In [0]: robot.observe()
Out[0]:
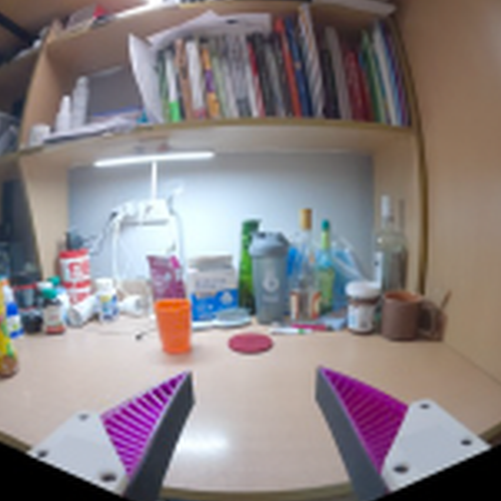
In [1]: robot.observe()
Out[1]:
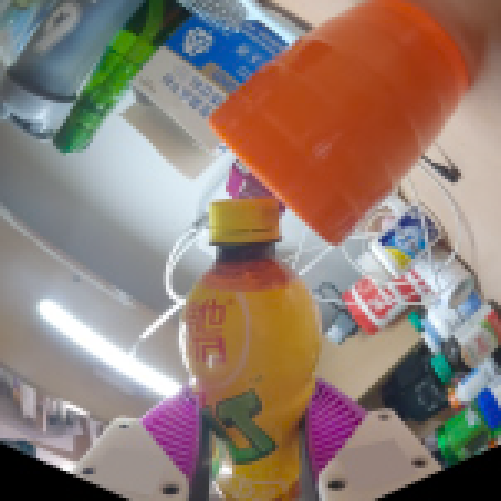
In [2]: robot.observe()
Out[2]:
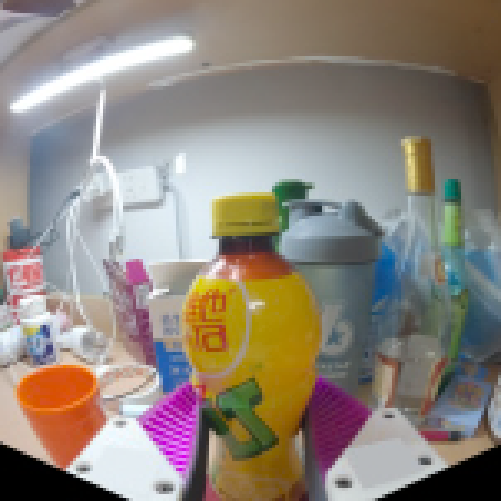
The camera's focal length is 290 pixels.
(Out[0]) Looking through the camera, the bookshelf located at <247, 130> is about 23.2 inches away.
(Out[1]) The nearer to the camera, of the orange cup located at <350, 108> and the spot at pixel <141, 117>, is the orange cup located at <350, 108>.
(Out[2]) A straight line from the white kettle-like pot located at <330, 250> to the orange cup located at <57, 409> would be 9.2 inches long.
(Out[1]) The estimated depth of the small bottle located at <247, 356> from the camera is 3.5 inches.
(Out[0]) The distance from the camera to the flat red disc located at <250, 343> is 22.5 inches.
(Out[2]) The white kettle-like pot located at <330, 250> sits 8.4 inches from the camera.
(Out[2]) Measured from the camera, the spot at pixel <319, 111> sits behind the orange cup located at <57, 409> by 14.8 inches.
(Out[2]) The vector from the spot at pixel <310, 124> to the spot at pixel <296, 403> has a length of 21.0 inches.
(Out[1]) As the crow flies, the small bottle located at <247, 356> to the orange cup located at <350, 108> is 3.4 inches.
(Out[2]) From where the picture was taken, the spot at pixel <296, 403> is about 3.8 inches away.
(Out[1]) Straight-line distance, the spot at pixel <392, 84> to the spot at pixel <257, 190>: 10.3 inches.
